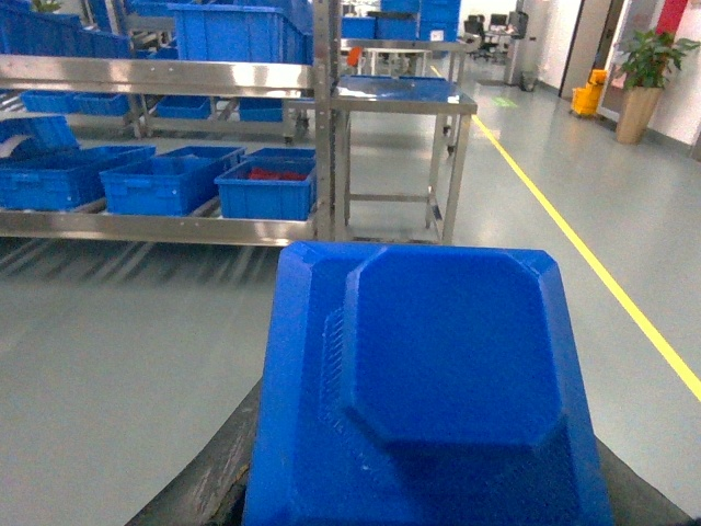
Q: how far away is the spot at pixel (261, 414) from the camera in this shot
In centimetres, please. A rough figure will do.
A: 6 centimetres
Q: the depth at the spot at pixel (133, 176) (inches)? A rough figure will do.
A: 66 inches
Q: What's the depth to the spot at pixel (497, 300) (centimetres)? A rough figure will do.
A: 7 centimetres
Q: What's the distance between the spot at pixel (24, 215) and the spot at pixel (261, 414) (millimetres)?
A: 2100 millimetres
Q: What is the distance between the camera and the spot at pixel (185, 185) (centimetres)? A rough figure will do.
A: 174 centimetres
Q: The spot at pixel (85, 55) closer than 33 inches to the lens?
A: No
